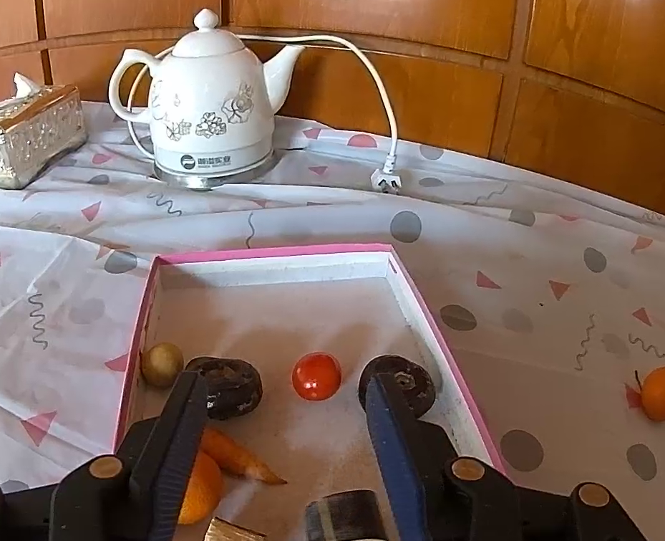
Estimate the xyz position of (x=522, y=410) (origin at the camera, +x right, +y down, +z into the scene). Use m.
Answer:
(0.128, 0.092, 0.263)

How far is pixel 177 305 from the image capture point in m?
0.310

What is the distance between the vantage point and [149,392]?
0.244 metres

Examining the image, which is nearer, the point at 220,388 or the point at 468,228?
the point at 220,388

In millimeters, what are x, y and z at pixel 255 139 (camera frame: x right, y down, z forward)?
(-85, -147, 475)

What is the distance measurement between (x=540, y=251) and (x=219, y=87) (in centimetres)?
37.4

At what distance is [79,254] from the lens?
35.1 cm

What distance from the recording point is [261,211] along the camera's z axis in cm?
40.3

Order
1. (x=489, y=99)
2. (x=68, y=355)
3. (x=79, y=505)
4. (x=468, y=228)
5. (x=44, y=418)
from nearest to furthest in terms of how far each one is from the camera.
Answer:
(x=79, y=505) < (x=44, y=418) < (x=68, y=355) < (x=468, y=228) < (x=489, y=99)

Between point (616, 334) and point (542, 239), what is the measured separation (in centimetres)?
13.1

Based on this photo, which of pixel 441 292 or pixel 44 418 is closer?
pixel 44 418

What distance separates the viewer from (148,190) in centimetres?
45.0

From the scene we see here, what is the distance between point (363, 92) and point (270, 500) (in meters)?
0.491

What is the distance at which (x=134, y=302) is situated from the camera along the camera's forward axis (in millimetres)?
315

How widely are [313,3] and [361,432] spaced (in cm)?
49.6

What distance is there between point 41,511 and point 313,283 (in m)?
0.292

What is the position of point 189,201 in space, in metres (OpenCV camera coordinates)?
(-0.144, -0.070, 0.427)

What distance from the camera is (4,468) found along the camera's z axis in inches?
7.19

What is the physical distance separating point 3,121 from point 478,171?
613 millimetres

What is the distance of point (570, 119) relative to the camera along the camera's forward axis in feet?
1.600

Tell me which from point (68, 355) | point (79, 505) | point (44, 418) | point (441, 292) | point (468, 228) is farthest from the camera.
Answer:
point (468, 228)

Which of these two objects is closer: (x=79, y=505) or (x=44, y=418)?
(x=79, y=505)

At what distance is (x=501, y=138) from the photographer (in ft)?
1.750
